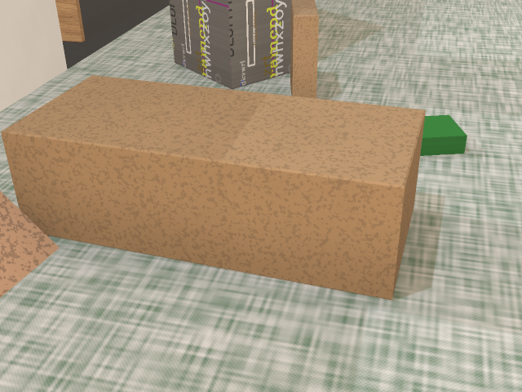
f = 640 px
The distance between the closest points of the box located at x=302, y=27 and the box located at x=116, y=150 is 0.12 m.
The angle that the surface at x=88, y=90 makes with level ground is 0°.
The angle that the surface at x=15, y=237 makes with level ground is 41°.
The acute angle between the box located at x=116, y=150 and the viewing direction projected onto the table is 71°.
